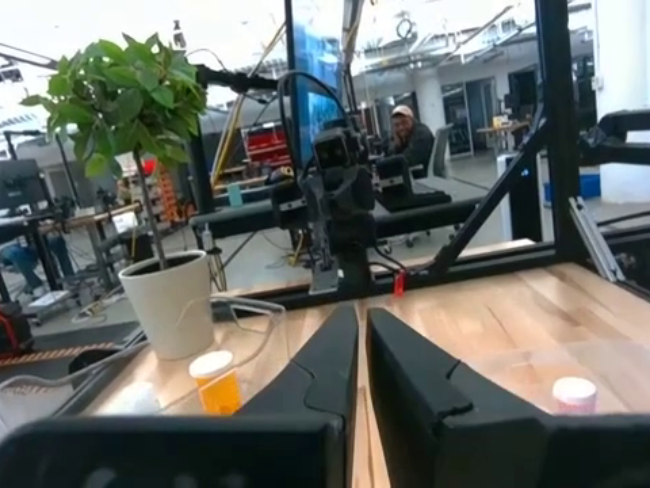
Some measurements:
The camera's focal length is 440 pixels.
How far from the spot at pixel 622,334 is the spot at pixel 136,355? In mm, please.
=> 544 millimeters
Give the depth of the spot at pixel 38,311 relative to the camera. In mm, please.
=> 3219 millimeters
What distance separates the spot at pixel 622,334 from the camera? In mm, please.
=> 397 millimeters
